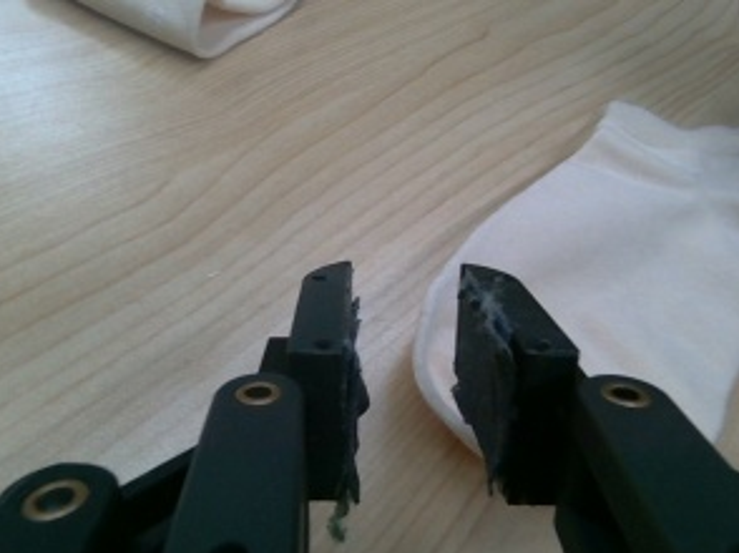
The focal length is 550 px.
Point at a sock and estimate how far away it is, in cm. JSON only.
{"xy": [664, 242], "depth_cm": 17.9}
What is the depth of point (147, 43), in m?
0.190
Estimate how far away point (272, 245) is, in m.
0.152
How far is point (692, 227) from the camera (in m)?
0.185
